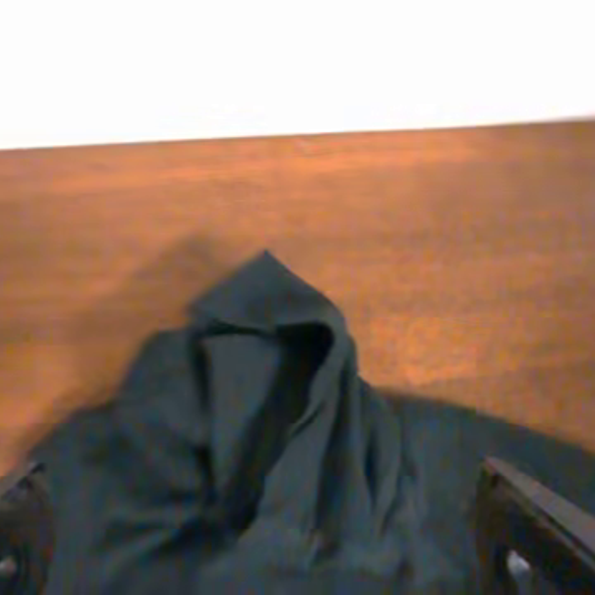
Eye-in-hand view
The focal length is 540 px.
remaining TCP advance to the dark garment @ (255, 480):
8.8 cm
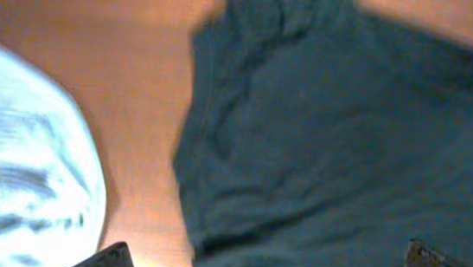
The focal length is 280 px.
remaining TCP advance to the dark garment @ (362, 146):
22.7 cm
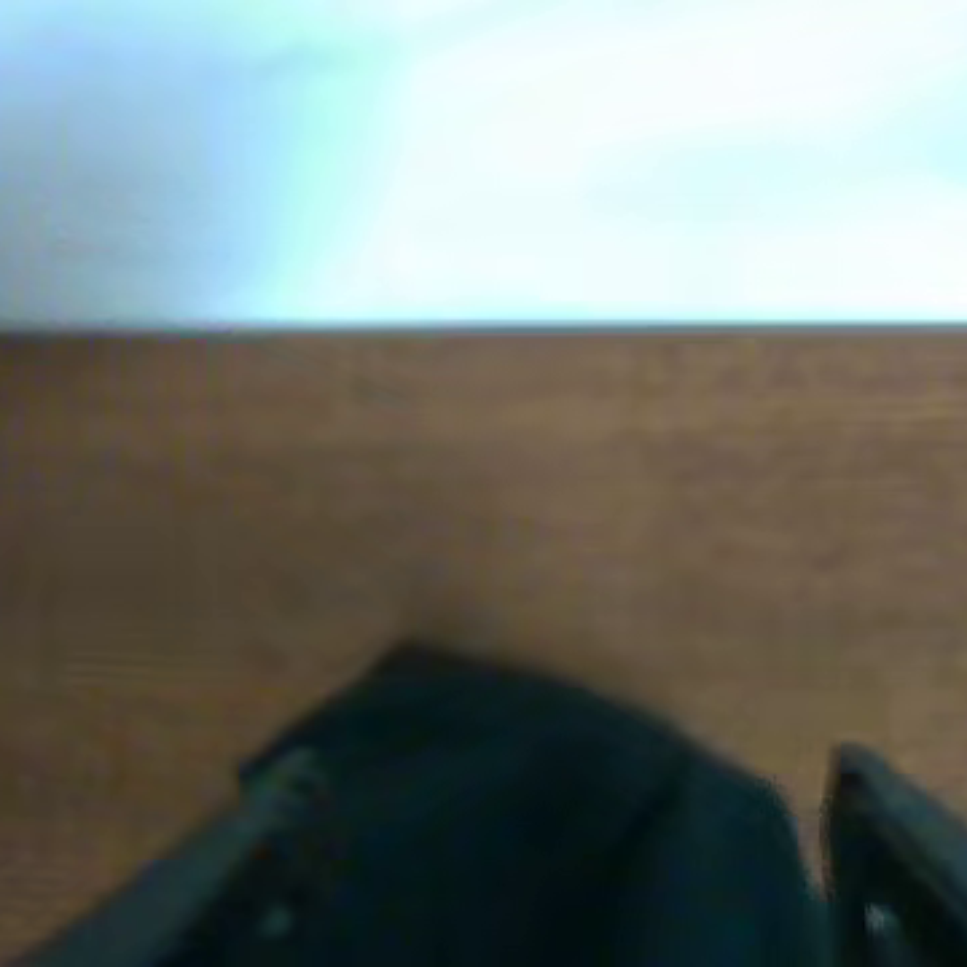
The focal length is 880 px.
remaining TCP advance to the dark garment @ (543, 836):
3.3 cm
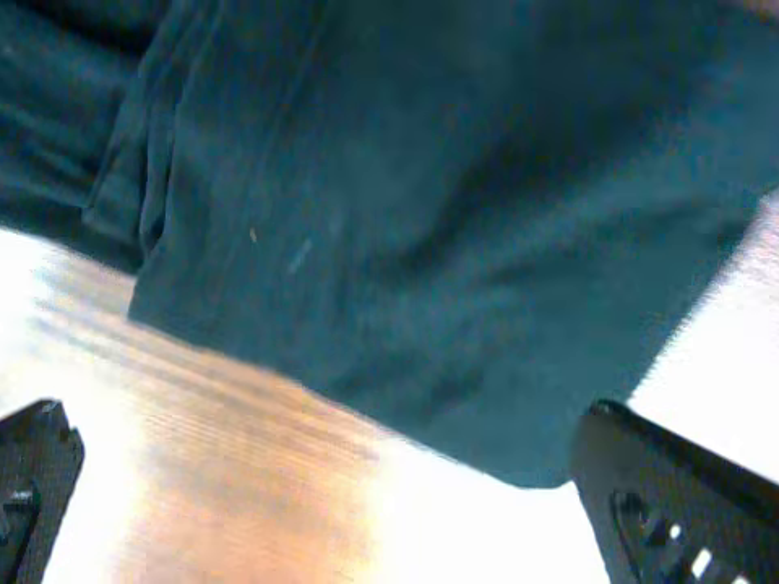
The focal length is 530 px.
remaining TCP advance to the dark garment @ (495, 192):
5.3 cm
